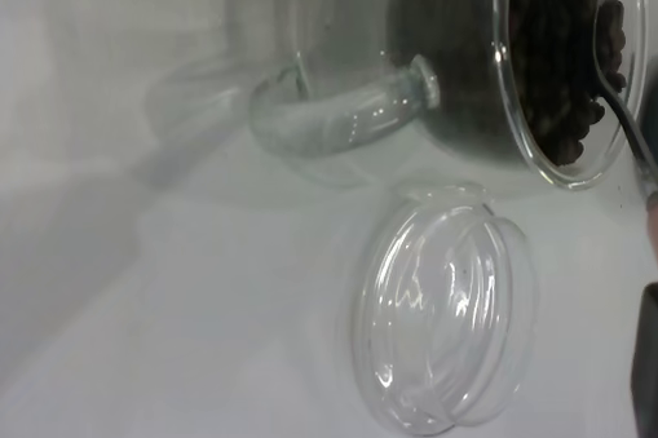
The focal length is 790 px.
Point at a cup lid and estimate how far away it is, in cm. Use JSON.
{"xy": [446, 301], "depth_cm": 30.6}
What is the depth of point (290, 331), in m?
0.244
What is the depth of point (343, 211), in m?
0.260
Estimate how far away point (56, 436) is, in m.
0.186
